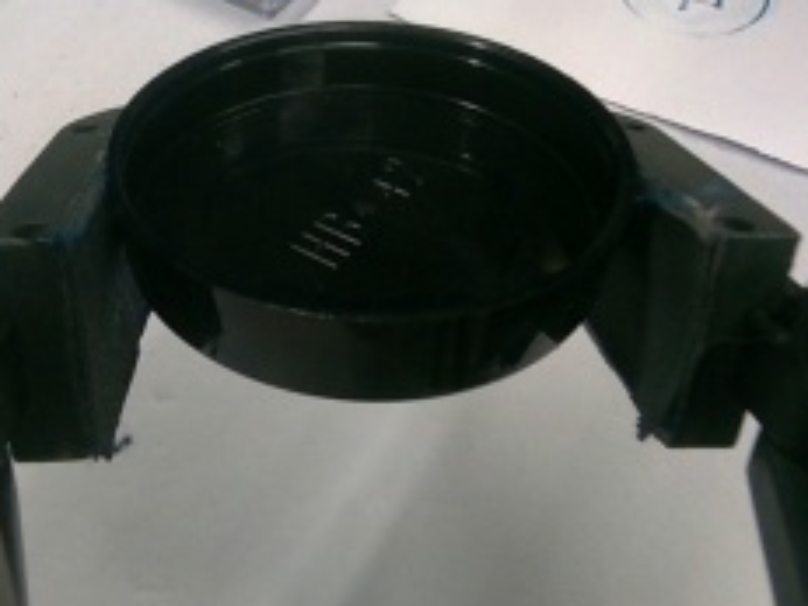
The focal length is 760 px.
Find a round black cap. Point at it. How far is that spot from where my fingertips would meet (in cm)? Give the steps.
Where the fingertips would meet: at (348, 181), depth ≈ 10.8 cm
Round black cap: at (369, 204), depth ≈ 10.9 cm
Forward = object depth - fingertip depth = 10.9 - 10.8 = 0.1 cm
Right of the fingertips ≈ 0.3 cm
Down from the fingertips ≈ 0.3 cm
Total distance = √(forward² + right² + down²) = √(0.1² + 0.3² + 0.3²) = 0.4 cm
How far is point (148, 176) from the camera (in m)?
0.102
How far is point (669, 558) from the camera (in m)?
0.133
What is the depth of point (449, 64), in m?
0.117
